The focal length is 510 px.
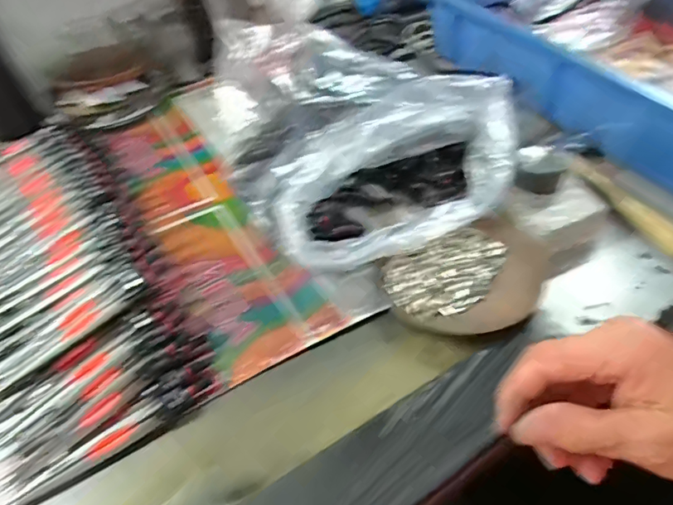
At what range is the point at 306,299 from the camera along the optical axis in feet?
1.214

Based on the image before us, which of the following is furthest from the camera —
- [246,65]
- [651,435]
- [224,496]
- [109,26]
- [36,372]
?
[109,26]

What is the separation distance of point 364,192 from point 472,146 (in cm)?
9.8

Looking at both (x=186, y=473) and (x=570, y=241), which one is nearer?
(x=186, y=473)

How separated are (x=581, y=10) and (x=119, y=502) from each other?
700 mm

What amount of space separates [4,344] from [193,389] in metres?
0.139

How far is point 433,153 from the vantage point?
45.0cm

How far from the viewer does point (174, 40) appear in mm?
598

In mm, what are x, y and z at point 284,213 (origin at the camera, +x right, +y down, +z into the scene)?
(-37, -28, 359)

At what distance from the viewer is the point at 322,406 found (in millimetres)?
316

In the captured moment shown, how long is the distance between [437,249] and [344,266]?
0.070 metres

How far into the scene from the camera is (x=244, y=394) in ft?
1.047

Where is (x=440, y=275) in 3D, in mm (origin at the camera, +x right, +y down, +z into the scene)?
(73, 16, 359)

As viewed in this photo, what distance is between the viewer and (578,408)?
234mm

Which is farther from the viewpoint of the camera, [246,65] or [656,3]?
[656,3]

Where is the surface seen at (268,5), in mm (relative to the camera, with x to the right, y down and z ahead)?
(-90, -324, 661)

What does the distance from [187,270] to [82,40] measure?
0.468 m

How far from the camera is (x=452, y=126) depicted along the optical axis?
43.0 cm

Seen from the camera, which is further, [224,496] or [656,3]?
[656,3]

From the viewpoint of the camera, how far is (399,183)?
452mm

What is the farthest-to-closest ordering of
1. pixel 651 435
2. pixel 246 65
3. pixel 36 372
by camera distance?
pixel 246 65 → pixel 36 372 → pixel 651 435

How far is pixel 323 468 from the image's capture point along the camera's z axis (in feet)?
0.940

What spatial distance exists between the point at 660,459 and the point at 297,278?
245mm
